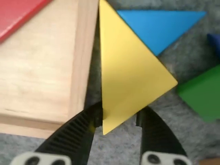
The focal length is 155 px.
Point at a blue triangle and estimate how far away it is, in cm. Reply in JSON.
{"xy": [161, 24], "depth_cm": 8.6}
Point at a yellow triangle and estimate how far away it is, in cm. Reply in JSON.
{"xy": [127, 72], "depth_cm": 9.9}
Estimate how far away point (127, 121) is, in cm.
12.4
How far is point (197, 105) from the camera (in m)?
0.105
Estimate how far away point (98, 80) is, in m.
0.116
